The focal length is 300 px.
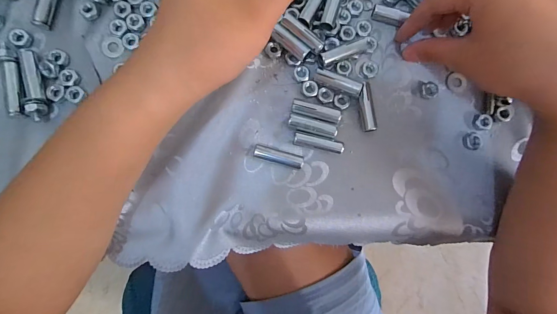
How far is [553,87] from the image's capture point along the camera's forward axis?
0.16m

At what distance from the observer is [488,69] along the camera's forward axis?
188 millimetres

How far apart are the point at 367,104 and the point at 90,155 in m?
0.19

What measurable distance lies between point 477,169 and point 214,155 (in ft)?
0.70

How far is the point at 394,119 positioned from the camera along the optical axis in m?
0.25

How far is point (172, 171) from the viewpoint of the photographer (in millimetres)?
232

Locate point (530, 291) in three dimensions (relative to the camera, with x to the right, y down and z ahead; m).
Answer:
(0.190, 0.102, 0.227)

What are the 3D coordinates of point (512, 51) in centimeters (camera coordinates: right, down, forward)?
(13.5, -6.1, 17.3)

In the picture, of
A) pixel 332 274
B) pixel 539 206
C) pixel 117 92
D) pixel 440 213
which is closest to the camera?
pixel 117 92

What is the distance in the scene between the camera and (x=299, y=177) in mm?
238

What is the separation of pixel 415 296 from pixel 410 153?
36.79 inches

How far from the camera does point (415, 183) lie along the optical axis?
0.798 feet

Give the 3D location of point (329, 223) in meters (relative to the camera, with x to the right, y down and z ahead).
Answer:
(0.041, 0.053, 0.240)

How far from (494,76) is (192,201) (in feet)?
0.72

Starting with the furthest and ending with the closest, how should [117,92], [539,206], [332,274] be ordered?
[332,274] → [539,206] → [117,92]

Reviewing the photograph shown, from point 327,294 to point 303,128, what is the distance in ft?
0.66

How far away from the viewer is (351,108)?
9.57 inches

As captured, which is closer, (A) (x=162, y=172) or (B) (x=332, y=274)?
(A) (x=162, y=172)

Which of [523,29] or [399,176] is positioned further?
[399,176]

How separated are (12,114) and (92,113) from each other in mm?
117

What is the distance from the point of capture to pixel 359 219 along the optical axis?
0.785 feet

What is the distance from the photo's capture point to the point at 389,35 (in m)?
0.25

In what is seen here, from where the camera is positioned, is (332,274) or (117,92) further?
(332,274)
